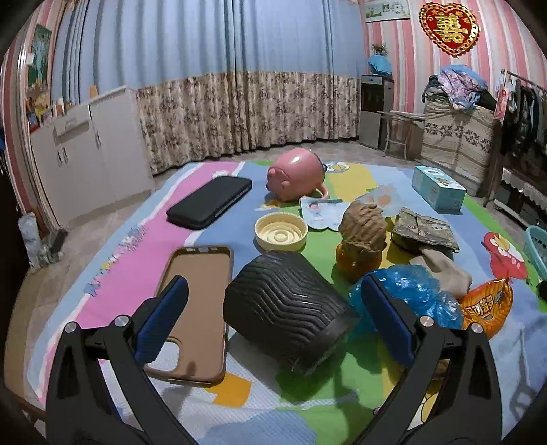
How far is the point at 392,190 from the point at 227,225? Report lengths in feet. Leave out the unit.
0.8
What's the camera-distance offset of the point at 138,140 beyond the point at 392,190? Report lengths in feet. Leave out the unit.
3.3
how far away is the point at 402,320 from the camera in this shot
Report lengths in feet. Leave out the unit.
0.2
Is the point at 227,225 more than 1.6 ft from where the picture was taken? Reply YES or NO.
NO
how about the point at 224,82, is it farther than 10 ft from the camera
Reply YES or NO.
NO
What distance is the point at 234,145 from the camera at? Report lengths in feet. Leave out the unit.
7.3
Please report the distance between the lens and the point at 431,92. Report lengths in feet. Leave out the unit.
4.4
